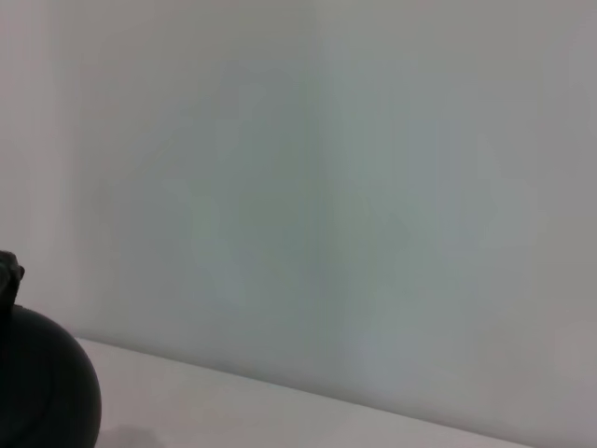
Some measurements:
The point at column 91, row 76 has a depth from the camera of 46 cm.
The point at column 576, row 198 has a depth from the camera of 33 cm.
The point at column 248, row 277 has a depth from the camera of 46 cm.
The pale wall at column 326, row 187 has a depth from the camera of 40 cm.
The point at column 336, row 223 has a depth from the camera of 40 cm.
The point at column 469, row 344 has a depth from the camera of 39 cm.
